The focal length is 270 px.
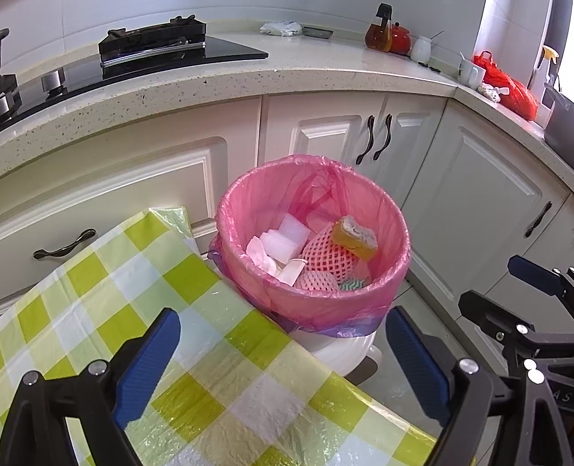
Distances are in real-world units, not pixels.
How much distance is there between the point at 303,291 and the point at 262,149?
287 mm

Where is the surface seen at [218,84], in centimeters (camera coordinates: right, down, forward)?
(-8.5, -18.7, 29.8)

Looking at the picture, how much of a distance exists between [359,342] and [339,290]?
13.5cm

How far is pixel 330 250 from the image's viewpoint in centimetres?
39.3

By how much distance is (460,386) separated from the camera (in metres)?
0.064

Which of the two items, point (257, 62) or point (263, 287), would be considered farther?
point (257, 62)

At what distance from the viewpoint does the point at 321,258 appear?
0.392 meters

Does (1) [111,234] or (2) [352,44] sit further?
(2) [352,44]

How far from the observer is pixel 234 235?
0.294 meters

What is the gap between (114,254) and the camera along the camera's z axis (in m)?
0.328

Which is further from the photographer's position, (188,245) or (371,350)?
(371,350)

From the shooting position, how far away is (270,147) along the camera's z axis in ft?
1.489

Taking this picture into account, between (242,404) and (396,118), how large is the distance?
2.146 feet

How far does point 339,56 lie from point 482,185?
0.537m

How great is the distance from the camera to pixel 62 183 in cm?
27.8

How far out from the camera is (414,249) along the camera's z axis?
968 millimetres

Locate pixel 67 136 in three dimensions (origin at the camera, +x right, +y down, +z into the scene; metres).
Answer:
(-0.254, -0.114, 0.224)

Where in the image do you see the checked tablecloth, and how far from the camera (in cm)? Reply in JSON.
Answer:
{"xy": [214, 388], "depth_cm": 23.5}
